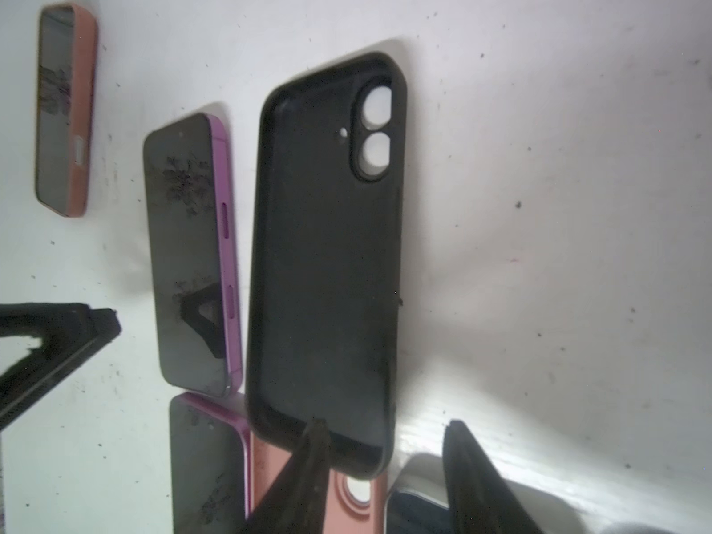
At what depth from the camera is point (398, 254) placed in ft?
0.39

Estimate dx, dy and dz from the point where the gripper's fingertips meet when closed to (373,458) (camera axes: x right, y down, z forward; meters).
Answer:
(-0.001, 0.024, 0.029)

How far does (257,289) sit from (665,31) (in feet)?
0.57

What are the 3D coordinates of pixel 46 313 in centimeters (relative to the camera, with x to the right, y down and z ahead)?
(-11.8, 1.7, 12.8)

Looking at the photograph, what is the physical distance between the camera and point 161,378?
223 mm

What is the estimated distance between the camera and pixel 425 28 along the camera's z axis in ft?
0.37

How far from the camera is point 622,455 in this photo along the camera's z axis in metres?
0.09

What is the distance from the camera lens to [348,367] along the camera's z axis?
0.13 meters

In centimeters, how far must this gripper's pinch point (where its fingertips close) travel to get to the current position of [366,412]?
3.4

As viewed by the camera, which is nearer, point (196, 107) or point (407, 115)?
point (407, 115)

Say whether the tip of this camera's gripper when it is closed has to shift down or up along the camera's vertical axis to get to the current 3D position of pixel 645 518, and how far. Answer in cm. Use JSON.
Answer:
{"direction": "down", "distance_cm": 2.2}

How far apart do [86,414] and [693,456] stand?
15.64 inches

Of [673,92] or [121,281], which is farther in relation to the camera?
[121,281]

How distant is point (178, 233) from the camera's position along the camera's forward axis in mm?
189

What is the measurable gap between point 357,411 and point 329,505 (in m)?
0.05

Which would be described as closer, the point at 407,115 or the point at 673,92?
the point at 673,92

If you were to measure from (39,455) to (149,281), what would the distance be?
0.29m

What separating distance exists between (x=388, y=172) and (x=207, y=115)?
0.364ft

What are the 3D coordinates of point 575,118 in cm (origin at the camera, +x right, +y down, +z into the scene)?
(7.0, -4.4, 8.9)

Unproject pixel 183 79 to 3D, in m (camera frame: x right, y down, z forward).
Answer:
(-0.105, -0.108, 0.194)

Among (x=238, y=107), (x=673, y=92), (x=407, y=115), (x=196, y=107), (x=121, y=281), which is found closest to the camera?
(x=673, y=92)

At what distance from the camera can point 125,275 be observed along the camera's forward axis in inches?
9.54

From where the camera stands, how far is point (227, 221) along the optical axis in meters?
0.17

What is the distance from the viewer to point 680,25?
0.245 feet

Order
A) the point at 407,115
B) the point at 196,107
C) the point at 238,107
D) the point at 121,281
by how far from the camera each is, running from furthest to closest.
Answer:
the point at 121,281 > the point at 196,107 > the point at 238,107 > the point at 407,115

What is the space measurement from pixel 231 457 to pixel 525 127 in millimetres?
201

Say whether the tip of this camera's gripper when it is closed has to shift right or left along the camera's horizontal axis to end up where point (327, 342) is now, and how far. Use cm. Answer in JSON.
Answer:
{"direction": "left", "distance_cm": 2.0}
